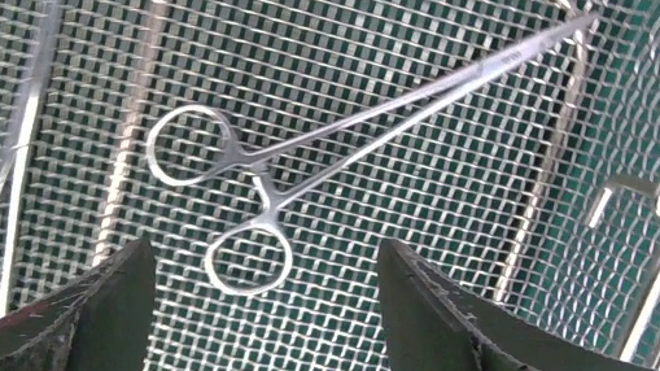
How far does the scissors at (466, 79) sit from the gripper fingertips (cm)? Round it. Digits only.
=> 10
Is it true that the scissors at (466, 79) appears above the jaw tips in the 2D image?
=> yes
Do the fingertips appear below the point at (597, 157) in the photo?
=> yes
